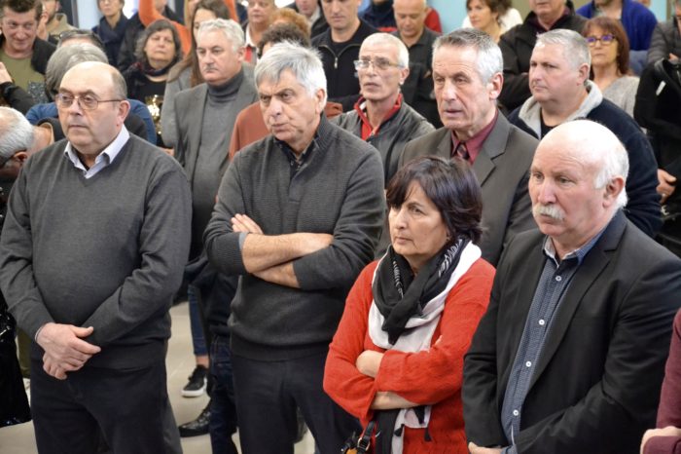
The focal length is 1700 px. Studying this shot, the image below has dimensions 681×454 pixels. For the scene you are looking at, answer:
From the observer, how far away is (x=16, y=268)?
572 cm

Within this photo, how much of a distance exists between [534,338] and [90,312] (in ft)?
6.36

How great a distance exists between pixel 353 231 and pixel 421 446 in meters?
0.98

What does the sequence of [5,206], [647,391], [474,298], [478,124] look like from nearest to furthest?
[647,391]
[474,298]
[478,124]
[5,206]

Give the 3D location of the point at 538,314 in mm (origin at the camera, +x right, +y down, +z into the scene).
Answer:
(488, 215, 4182)

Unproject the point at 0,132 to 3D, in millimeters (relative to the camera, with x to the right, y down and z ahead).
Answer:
(-1323, -369, 6604)

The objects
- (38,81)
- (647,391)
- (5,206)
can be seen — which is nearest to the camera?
(647,391)

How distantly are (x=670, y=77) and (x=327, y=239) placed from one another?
103 inches

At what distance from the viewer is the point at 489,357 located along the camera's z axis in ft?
14.4

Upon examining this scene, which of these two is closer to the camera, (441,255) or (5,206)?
(441,255)

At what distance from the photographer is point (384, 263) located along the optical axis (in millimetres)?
4861

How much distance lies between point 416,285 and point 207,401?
13.1 ft

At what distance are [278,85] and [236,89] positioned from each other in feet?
7.60

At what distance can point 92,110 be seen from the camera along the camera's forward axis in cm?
572

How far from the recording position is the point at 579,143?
405 centimetres

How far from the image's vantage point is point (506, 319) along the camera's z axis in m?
4.29

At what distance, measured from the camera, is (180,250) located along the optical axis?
5.72 meters

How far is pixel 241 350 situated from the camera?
18.3 feet

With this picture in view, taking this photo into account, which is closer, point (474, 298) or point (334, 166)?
point (474, 298)

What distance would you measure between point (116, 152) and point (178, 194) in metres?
0.26

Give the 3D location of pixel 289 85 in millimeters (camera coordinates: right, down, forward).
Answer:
(-169, -469, 5625)

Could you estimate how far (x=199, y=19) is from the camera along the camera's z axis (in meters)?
9.49

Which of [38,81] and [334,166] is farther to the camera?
[38,81]
